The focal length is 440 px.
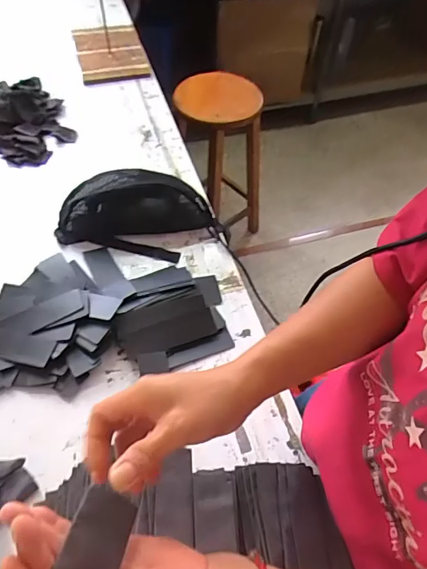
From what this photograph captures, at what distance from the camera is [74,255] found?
0.817 meters

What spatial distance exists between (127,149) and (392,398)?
2.886 feet

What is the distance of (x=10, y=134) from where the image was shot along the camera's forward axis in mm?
976

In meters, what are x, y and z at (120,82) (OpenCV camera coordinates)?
(-0.244, -0.534, 1.174)

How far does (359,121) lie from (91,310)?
2.246 meters

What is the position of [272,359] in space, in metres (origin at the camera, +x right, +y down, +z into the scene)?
(0.049, 0.062, 0.368)

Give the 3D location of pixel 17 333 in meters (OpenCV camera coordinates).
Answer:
(-0.316, 0.079, 0.717)

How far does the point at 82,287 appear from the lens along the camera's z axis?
2.499 feet

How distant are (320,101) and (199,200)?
5.827ft

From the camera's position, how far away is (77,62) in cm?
121.0

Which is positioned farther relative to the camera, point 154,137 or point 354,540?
point 154,137

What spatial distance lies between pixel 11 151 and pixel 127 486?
0.862 meters

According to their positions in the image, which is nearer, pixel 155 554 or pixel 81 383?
pixel 155 554

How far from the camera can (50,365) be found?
2.239 ft

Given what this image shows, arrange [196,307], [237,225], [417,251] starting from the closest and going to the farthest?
[417,251] → [196,307] → [237,225]

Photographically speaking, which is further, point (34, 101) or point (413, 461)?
point (34, 101)

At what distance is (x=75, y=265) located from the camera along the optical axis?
31.77 inches

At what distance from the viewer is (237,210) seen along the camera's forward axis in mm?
1938

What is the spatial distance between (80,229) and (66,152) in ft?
0.978

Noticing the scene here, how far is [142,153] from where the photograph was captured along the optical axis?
1.041 meters

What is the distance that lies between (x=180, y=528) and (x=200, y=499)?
0.036 meters

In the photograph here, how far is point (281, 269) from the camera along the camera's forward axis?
70.01 inches

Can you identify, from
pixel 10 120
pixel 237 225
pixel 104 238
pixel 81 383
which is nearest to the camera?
pixel 81 383
